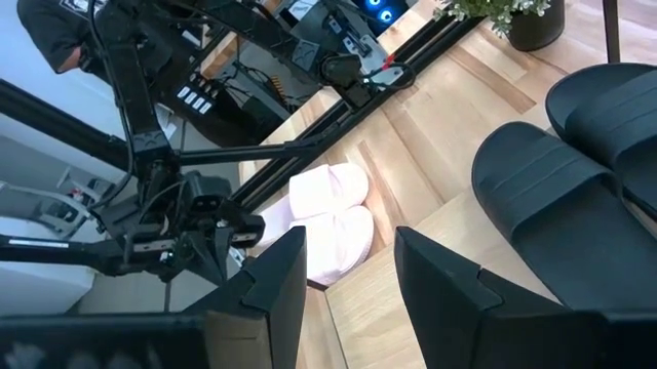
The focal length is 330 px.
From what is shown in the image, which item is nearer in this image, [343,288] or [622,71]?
[622,71]

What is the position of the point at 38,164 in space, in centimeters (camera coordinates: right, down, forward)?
(-290.6, -17.1, 332.3)

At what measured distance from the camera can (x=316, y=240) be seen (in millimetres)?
486

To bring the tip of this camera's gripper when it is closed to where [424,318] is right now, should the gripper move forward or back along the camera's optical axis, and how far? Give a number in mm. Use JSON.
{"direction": "back", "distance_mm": 25}

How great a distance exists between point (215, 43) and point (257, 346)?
173.7cm

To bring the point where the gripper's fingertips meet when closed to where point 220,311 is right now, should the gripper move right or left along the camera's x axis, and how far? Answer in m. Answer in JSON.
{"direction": "left", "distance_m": 0.028}

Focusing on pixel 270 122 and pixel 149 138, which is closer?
pixel 149 138

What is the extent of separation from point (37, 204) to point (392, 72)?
3.803 meters

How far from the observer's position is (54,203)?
3180 mm

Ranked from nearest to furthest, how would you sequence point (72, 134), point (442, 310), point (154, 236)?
1. point (442, 310)
2. point (154, 236)
3. point (72, 134)

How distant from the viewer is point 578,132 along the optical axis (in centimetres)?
28.3

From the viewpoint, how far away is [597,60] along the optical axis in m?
0.395

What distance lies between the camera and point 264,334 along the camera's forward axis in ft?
0.164

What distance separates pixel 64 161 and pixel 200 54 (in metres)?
2.797

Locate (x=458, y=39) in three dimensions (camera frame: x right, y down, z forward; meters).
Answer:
(0.222, -0.241, 0.561)

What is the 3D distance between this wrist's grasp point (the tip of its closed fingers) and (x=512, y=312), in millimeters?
56

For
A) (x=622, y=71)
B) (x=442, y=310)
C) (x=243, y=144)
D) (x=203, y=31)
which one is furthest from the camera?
(x=243, y=144)

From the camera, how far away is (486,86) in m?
0.483

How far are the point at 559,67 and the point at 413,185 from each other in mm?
239

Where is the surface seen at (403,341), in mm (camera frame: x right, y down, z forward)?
(81, 168, 348)

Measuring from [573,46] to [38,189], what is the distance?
4.223 meters

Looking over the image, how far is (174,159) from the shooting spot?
47.5 centimetres

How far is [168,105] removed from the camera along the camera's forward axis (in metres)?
1.655

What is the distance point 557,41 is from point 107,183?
408.4cm

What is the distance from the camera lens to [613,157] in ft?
0.814

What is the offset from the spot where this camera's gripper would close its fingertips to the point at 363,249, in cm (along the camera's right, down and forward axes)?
(4.0, 7.6, 35.3)

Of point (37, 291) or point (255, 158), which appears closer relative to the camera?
point (255, 158)
